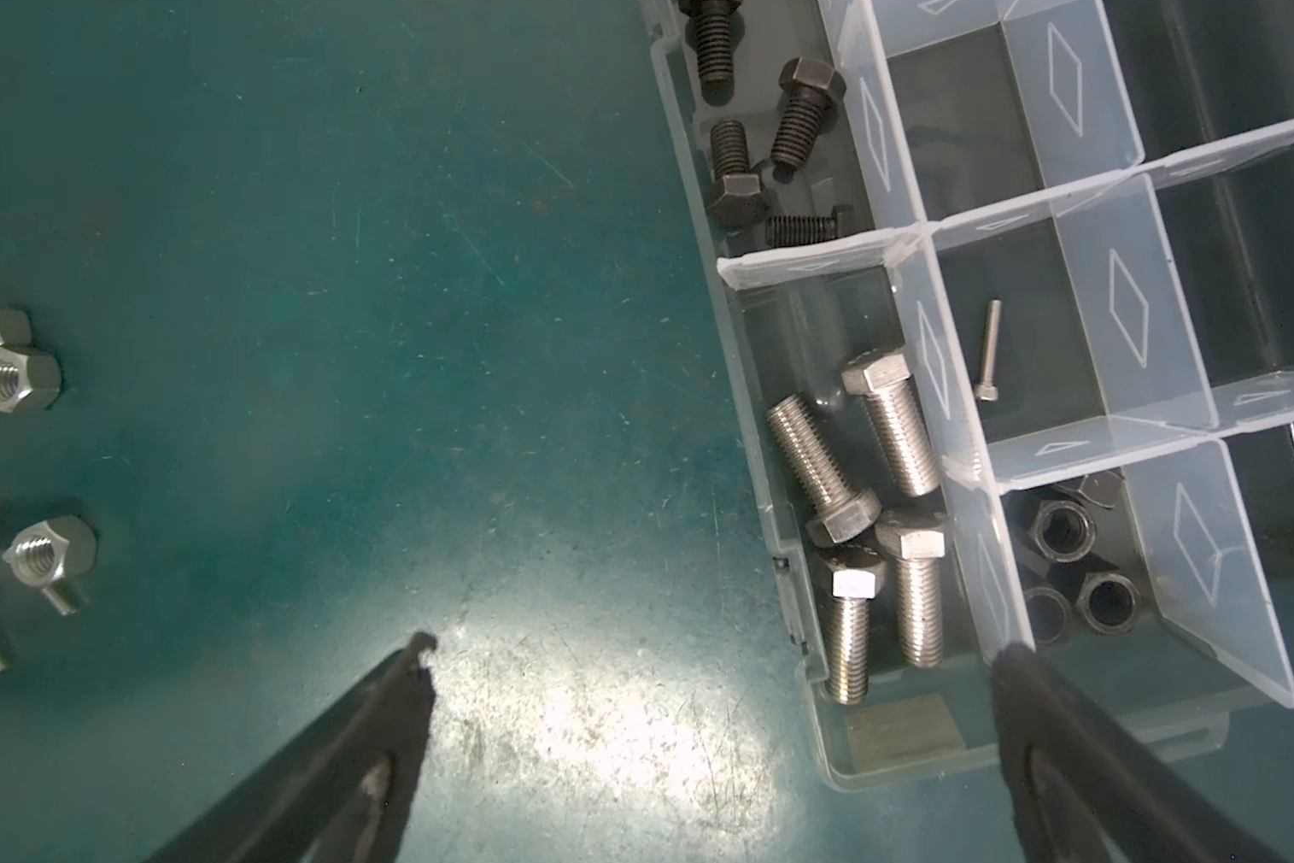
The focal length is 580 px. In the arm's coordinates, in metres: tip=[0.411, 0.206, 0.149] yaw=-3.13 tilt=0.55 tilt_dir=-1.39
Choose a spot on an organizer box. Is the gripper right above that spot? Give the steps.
Organizer box: pixel (794, 567)
Spot straight below the gripper: (729, 515)
Error right in the image ≈ 0.023 m
Error up in the image ≈ -0.005 m
Image right, in the arm's axes = (cos(yaw), sin(yaw)) = (cos(-3.13), sin(-3.13)) = (-1.000, -0.012)
Image up, in the arm's axes = (-sin(yaw), cos(yaw)) = (0.012, -1.000)
Move = error right × image right + error up × image up = 0.023 × (-1.000, -0.012) + (-0.005) × (0.012, -1.000) = (-0.023, 0.005) m
New position = tip + move = (0.411, 0.206) + (-0.023, 0.005) = (0.388, 0.211) m
Distance to move = √((-0.023)² + 0.005²) = 0.024 m
Lined up (within 0.02 m)? 0.024 ≥ 0.02, so no
